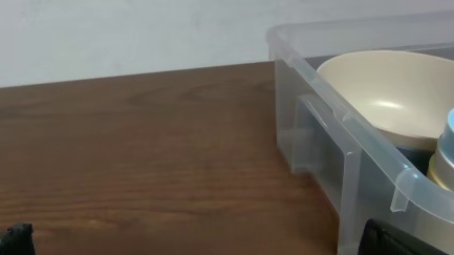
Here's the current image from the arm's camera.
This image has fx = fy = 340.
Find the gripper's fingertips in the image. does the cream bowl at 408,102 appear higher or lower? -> higher
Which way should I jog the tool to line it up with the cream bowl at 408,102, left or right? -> right
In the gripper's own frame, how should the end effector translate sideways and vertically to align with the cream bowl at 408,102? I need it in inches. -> 9 inches right; 3 inches down
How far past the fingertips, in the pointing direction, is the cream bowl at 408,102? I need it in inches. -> 11 inches
